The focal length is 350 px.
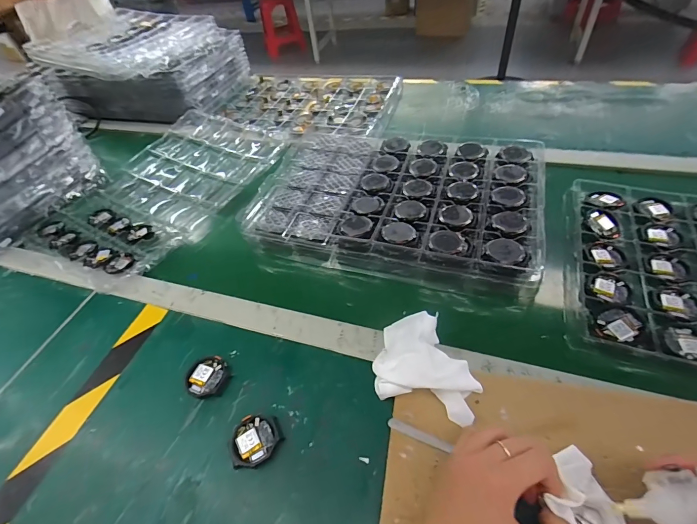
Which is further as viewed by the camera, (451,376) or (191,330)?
(191,330)

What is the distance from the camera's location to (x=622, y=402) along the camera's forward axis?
350 mm

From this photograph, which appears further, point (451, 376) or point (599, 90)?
point (599, 90)

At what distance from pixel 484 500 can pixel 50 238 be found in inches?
30.55

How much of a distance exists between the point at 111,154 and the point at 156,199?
1.259 feet

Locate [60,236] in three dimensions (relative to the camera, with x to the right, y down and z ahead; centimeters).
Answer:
(-52.1, -4.7, 64.0)

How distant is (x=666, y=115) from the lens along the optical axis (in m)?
0.721

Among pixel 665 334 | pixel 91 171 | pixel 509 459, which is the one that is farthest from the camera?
pixel 91 171

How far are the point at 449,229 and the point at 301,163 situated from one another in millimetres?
316

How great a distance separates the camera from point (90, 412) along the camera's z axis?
16.46 inches

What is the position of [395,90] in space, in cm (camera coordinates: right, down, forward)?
(11.7, -42.6, 87.6)

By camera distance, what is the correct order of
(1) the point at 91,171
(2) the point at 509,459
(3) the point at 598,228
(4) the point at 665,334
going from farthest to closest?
(1) the point at 91,171 → (3) the point at 598,228 → (4) the point at 665,334 → (2) the point at 509,459

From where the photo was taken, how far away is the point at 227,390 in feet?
1.358

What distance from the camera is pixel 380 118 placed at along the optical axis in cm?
78.0

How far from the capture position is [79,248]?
0.609 m

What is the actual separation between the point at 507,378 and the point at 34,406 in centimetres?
55.7

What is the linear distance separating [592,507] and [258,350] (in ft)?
1.180

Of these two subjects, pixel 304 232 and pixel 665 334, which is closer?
pixel 665 334

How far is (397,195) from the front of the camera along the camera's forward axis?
0.562 metres

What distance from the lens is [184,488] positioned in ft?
1.161

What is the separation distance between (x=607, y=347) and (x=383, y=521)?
0.299m

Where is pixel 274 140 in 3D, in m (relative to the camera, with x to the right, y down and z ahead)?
(-0.156, -0.258, 0.747)

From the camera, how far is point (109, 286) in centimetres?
52.3
